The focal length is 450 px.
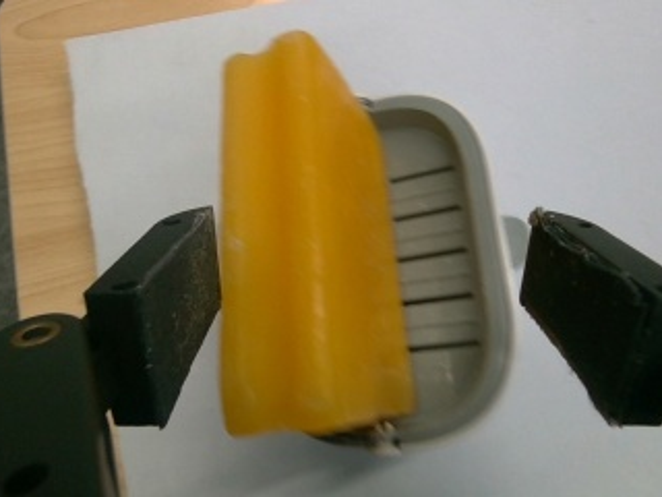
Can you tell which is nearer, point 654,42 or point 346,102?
point 346,102

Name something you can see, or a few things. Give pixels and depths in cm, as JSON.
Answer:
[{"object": "grey slatted dish", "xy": [443, 208], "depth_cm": 17.2}, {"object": "yellow-orange ridged block", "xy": [309, 257], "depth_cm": 10.7}]

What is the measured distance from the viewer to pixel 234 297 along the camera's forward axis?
9.8cm

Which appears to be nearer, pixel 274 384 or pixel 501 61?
pixel 274 384

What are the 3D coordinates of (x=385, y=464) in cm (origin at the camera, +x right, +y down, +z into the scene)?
(2.2, 8.8, 18.1)

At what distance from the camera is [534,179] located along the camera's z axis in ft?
0.732

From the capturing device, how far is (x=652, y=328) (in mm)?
70

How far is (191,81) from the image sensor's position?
0.782 ft

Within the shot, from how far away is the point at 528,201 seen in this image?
0.719 feet

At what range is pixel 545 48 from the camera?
0.249m

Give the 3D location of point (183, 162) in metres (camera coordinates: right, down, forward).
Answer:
(-0.073, -0.043, 0.225)

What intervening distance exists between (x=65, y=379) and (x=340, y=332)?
60mm

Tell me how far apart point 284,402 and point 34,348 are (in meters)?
0.050

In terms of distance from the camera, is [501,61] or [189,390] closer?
[189,390]

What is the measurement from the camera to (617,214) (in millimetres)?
219

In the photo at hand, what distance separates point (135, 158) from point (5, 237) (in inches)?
37.47

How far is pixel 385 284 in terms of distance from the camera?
149 mm

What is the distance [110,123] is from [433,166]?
0.165 metres
